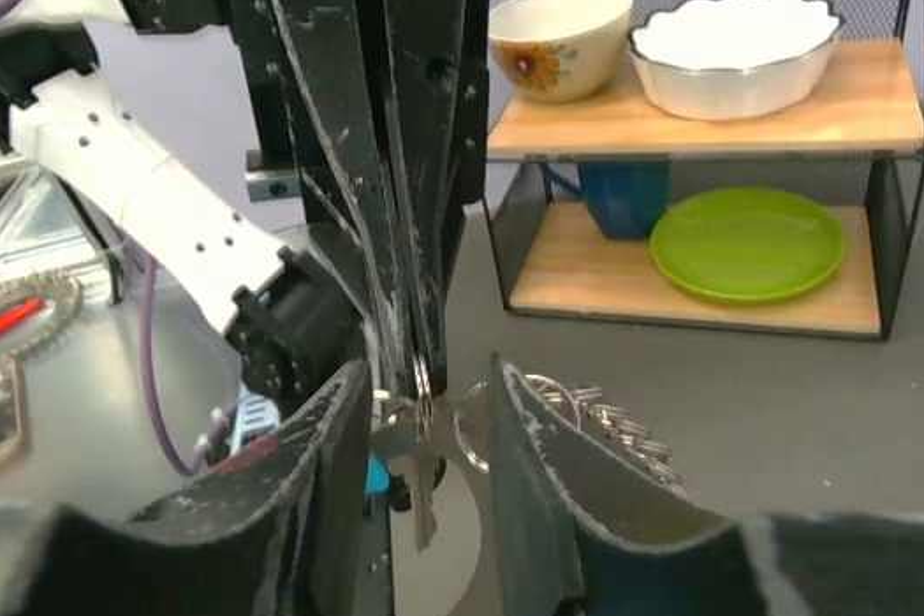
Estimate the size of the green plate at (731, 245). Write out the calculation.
Real size ≈ 15.2 cm
Edge pixels: (650, 245), (845, 245)
Size in pixels = 845 − 650 = 195 px
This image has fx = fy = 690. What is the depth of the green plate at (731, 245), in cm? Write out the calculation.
Distance = focal length × real size / size in pixels = 690 × 15.2 / 195 = 53.8 cm
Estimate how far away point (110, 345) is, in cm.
71.4
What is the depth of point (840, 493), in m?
0.43
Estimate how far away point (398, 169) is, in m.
0.17
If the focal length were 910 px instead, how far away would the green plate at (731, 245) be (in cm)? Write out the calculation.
Distance = focal length × real size / size in pixels = 910 × 15.2 / 195 = 70.9 cm
